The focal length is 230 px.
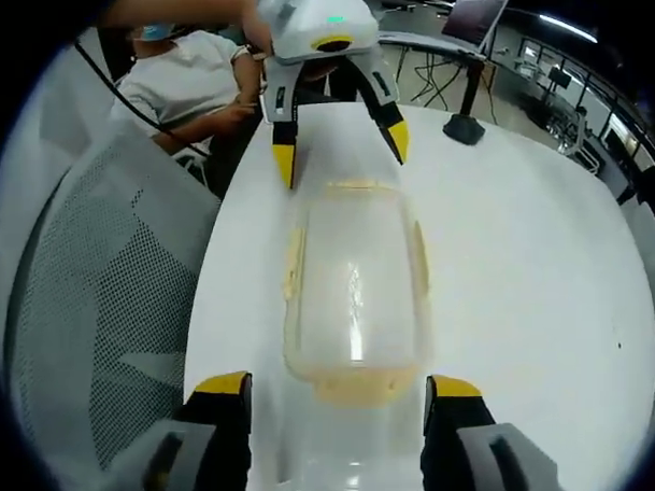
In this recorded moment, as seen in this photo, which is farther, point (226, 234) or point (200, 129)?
point (200, 129)

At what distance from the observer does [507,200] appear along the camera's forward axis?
0.222 metres

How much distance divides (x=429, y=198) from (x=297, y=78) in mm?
180

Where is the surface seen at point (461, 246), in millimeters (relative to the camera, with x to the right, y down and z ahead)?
(129, -2, 192)

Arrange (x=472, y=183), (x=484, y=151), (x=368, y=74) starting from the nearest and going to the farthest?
(x=368, y=74)
(x=472, y=183)
(x=484, y=151)

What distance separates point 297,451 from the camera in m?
0.111

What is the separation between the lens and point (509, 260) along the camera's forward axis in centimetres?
17.8

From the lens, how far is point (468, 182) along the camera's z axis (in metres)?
0.240

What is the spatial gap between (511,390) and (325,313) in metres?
0.179

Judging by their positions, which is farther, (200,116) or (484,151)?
(200,116)

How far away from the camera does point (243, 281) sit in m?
0.189

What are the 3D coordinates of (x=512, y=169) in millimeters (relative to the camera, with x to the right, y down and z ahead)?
(293, -130, 258)

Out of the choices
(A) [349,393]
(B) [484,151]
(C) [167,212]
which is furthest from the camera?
(B) [484,151]

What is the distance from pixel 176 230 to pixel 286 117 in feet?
0.522

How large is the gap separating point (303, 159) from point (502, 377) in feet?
1.044

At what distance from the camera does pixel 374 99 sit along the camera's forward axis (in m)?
0.177

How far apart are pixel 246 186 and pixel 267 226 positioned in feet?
0.246

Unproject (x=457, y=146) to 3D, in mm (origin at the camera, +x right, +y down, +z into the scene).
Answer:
(197, -157, 284)

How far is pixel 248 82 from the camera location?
1.779ft

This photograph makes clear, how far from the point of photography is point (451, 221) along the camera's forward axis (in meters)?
0.208

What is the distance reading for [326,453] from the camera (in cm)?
10.9

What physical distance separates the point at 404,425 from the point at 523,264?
198 millimetres

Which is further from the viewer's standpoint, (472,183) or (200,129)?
(200,129)
